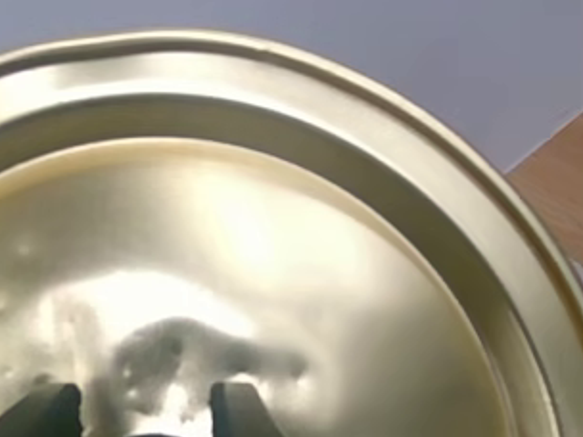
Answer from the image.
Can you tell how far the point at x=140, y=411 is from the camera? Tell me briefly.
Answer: Looking through the camera, the point at x=140, y=411 is about 13.8 cm away.
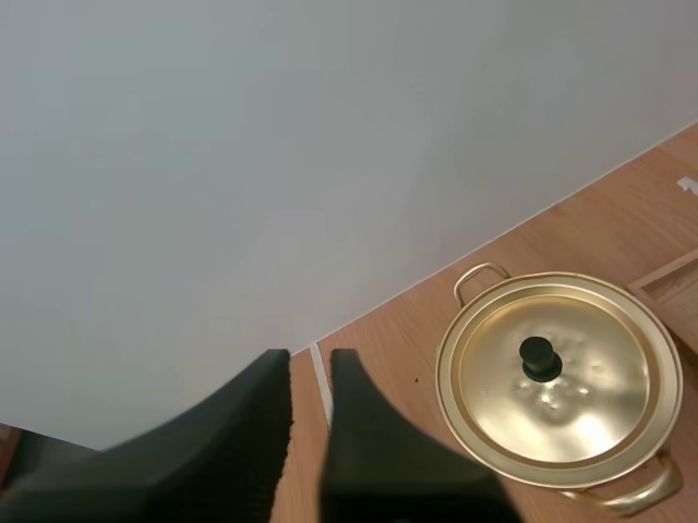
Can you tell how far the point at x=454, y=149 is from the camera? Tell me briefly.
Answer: Looking through the camera, the point at x=454, y=149 is about 41.5 cm away.
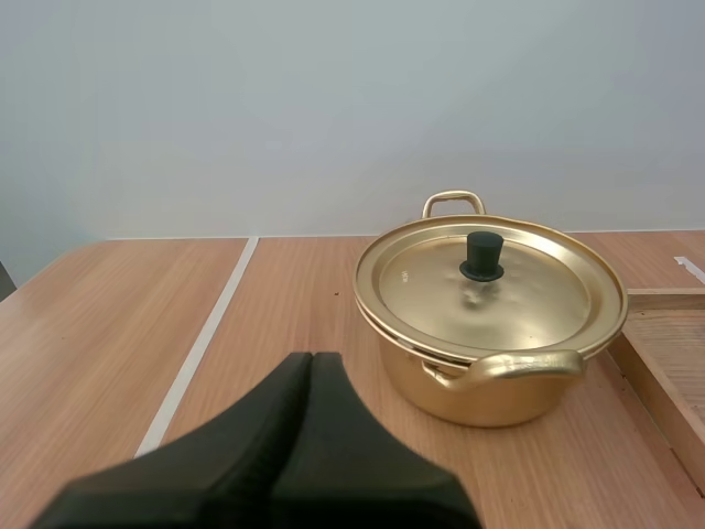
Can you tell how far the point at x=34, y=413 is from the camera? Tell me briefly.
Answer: Looking through the camera, the point at x=34, y=413 is about 28.5 cm away.
